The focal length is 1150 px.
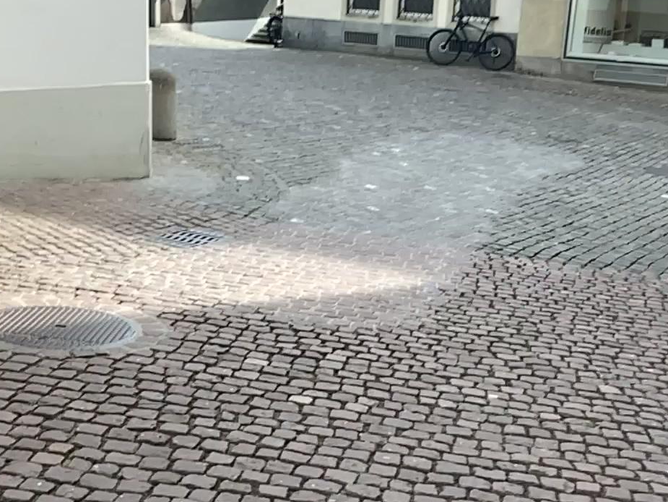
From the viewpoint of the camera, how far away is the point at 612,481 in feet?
12.6

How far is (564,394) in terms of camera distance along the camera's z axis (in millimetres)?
4753

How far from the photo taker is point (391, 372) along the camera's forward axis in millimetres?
4805

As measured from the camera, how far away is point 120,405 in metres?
4.08

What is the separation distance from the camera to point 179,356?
15.5 ft

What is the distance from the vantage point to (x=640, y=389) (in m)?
4.95
